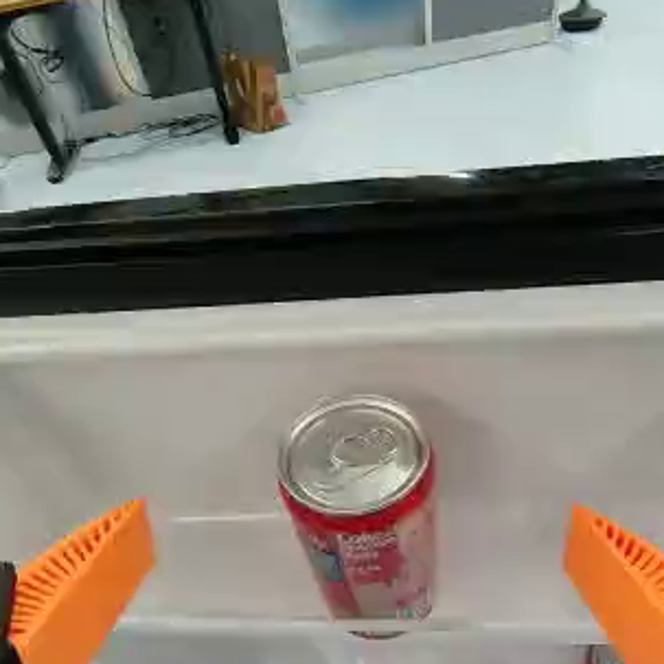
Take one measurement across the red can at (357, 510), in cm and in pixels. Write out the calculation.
True size ≈ 8.9 cm
Edge pixels: (357, 399), (357, 619)
Size in the image = 619 - 399 = 220 px
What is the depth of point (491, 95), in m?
2.677
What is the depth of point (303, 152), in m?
2.406
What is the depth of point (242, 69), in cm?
254.7
